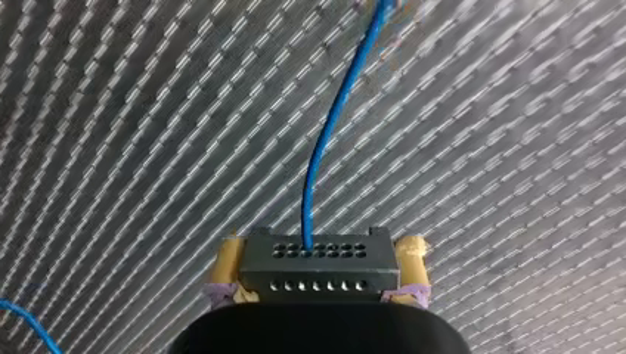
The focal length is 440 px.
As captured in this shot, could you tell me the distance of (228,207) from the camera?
330 mm

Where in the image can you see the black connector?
(318, 273)

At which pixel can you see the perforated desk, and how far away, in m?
(517, 148), 0.274 m

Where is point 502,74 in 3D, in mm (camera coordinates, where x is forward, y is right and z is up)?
(248, 104, 64)

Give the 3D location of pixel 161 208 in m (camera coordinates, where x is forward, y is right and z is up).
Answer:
(0.340, -0.117, -0.015)

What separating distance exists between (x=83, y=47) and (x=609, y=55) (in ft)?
0.973

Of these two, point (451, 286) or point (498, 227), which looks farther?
point (451, 286)

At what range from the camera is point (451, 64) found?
24.8cm

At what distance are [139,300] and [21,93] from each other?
0.679ft

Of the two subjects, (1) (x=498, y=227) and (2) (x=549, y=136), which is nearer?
(2) (x=549, y=136)

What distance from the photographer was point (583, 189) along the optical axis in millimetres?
286

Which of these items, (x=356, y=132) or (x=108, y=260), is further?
(x=108, y=260)

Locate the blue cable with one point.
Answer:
(325, 134)

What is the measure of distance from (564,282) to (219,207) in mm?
265

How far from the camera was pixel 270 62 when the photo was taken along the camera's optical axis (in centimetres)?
25.9

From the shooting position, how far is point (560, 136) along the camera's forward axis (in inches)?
10.48

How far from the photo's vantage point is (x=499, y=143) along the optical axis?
274 millimetres

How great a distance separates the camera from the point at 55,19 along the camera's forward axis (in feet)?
0.849

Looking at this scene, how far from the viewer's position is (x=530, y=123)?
0.864 feet

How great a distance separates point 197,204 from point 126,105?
86 millimetres
